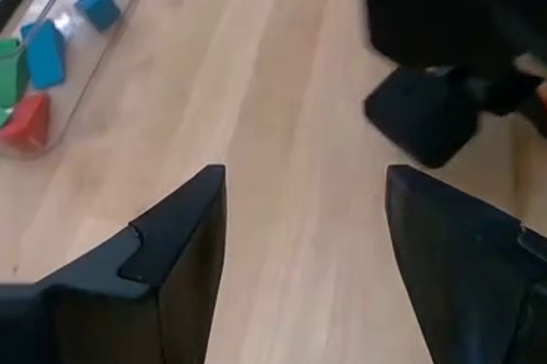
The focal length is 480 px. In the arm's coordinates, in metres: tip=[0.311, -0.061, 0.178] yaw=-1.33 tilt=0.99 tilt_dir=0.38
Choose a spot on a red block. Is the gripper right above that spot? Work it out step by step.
Red block: at (24, 134)
Spot straight below the gripper: (352, 345)
Offset right in the image ≈ -0.242 m
Offset up in the image ≈ 0.160 m
Image right, in the arm's axes = (cos(yaw), sin(yaw)) = (cos(-1.33), sin(-1.33)) = (0.238, -0.971)
Image up, in the arm's axes = (-sin(yaw), cos(yaw)) = (0.971, 0.238)
Move = offset right * image right + offset up * image up = -0.242 * (0.238, -0.971) + 0.160 * (0.971, 0.238) = (0.098, 0.273) m
Goal = tip + move = (0.311, -0.061) + (0.098, 0.273) = (0.409, 0.212) m
Distance to move = sqrt(0.098^2 + 0.273^2) = 0.290 m
Lined up (within 0.02 m)? 0.290 >= 0.02, so no
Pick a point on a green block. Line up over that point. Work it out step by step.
Green block: at (8, 78)
Spot straight below the gripper: (352, 345)
Offset right in the image ≈ -0.288 m
Offset up in the image ≈ 0.233 m
Image right, in the arm's axes = (cos(yaw), sin(yaw)) = (cos(-1.33), sin(-1.33)) = (0.238, -0.971)
Image up, in the arm's axes = (-sin(yaw), cos(yaw)) = (0.971, 0.238)
Move = offset right * image right + offset up * image up = -0.288 * (0.238, -0.971) + 0.233 * (0.971, 0.238) = (0.158, 0.335) m
Goal = tip + move = (0.311, -0.061) + (0.158, 0.335) = (0.469, 0.274) m
Distance to move = sqrt(0.158^2 + 0.335^2) = 0.370 m
Lined up already (within 0.02 m)? 0.370 >= 0.02, so no
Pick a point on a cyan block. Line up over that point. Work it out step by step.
Cyan block: at (46, 42)
Spot straight below the gripper: (352, 345)
Offset right in the image ≈ -0.252 m
Offset up in the image ≈ 0.265 m
Image right, in the arm's axes = (cos(yaw), sin(yaw)) = (cos(-1.33), sin(-1.33)) = (0.238, -0.971)
Image up, in the arm's axes = (-sin(yaw), cos(yaw)) = (0.971, 0.238)
Move = offset right * image right + offset up * image up = -0.252 * (0.238, -0.971) + 0.265 * (0.971, 0.238) = (0.197, 0.308) m
Goal = tip + move = (0.311, -0.061) + (0.197, 0.308) = (0.508, 0.247) m
Distance to move = sqrt(0.197^2 + 0.308^2) = 0.366 m
Lined up already (within 0.02 m)? 0.366 >= 0.02, so no
